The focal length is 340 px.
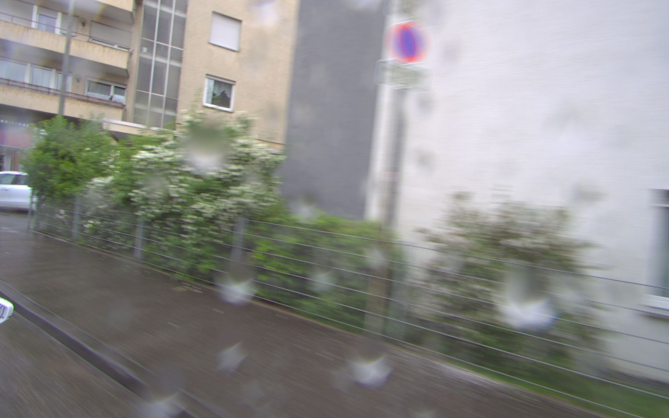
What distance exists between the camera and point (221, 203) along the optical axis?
511cm

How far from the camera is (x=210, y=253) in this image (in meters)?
5.37

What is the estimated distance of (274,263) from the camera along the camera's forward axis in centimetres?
473

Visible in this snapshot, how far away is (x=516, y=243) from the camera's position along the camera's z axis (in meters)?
3.57

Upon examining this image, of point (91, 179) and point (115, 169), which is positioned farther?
point (115, 169)

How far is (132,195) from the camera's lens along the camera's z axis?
19.4 feet

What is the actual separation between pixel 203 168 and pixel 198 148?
0.49m

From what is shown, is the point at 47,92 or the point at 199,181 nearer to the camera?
the point at 199,181

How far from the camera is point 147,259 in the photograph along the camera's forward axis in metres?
6.67

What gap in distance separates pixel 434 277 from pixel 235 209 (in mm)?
2867

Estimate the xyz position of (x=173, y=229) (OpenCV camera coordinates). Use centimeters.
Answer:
(-277, 17, 585)

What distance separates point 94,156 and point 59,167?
1.59 m

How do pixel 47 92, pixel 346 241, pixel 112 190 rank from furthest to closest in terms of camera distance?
pixel 47 92 > pixel 112 190 > pixel 346 241

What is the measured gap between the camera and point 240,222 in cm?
498

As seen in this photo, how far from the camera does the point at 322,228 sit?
186 inches

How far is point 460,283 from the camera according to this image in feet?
11.9

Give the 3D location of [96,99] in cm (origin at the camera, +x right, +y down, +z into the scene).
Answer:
(-1268, -607, 1819)

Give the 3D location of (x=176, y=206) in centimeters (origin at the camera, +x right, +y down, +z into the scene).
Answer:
(-265, -19, 569)

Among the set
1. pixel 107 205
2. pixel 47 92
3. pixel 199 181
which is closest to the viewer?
pixel 199 181

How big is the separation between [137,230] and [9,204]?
992 centimetres

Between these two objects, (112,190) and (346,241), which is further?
(112,190)

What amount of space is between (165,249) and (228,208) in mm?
1807

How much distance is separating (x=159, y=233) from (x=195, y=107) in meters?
2.29
